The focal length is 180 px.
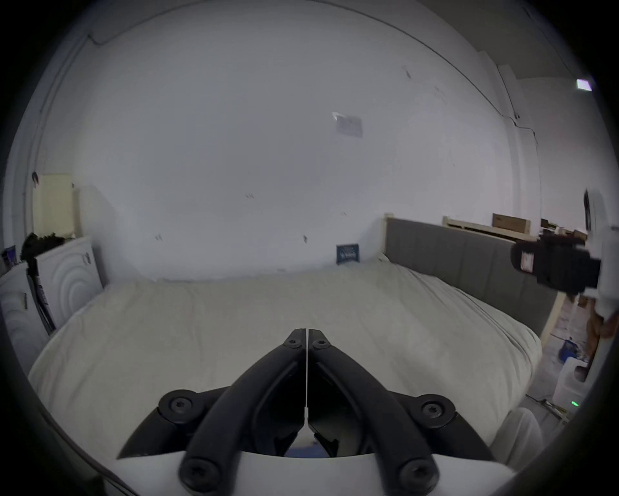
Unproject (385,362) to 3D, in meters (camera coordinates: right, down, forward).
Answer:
(0.205, 0.310, 0.412)

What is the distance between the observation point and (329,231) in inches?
48.59

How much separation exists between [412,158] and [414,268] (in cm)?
98.2

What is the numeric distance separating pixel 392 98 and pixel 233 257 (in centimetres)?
178.8

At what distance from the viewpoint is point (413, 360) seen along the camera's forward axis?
0.397 m

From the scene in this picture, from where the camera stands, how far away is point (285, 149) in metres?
1.031

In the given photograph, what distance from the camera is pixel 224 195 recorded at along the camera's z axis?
0.996 meters

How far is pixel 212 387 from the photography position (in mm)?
319

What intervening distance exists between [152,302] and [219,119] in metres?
1.097

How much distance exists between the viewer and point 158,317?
1.782ft

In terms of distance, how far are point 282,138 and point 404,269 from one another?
1.094 m

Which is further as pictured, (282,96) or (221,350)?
(282,96)

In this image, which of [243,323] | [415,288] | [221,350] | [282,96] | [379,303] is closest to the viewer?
[221,350]

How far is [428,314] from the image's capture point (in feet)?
1.899

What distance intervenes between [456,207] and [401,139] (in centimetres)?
101.2

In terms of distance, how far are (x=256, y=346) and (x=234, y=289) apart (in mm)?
434

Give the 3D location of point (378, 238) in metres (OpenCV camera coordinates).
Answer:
(0.528, -0.081, 1.350)

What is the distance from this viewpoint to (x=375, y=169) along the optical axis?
1223 mm

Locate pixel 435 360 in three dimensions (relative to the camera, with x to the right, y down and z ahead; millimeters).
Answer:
(357, 317, 376)

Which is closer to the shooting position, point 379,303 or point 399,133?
point 379,303

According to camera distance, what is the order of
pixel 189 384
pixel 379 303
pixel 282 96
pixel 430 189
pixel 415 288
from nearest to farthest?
pixel 189 384 → pixel 379 303 → pixel 415 288 → pixel 282 96 → pixel 430 189

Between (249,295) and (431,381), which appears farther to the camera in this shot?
(249,295)

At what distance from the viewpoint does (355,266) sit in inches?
45.55
